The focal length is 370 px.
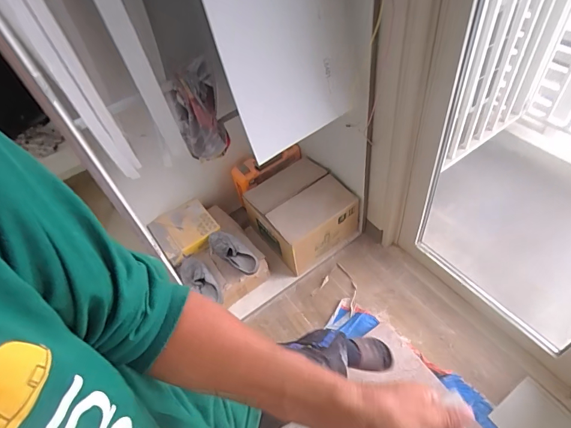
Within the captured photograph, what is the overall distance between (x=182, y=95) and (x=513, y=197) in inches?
58.91

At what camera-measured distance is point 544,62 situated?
171.2 cm

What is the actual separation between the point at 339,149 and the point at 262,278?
0.59m

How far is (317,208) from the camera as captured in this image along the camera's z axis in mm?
1495

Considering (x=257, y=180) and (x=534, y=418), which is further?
(x=257, y=180)

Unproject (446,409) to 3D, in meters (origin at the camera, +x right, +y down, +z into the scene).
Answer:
(0.158, 0.192, 0.359)

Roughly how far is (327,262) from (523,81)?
1280mm

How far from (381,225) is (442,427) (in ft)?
4.14

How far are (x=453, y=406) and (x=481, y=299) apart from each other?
1.17 m

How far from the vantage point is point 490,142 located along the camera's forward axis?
5.626ft

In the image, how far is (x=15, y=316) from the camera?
0.21 m

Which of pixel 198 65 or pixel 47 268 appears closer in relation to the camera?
pixel 47 268

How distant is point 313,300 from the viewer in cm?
148.6

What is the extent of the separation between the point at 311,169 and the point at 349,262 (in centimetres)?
42.7

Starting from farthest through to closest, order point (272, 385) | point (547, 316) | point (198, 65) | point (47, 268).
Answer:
point (547, 316) > point (198, 65) > point (272, 385) > point (47, 268)

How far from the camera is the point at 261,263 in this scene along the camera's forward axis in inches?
58.04

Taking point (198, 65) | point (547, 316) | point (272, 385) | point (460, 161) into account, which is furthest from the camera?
point (460, 161)

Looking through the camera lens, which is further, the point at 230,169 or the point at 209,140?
the point at 230,169

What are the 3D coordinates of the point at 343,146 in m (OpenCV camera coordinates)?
(0.219, -0.254, 1.394)

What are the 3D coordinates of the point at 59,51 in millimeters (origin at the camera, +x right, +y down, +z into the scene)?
(-419, -301, 711)

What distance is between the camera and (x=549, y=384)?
119.3cm

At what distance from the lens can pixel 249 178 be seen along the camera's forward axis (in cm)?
162.7

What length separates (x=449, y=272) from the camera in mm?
1465
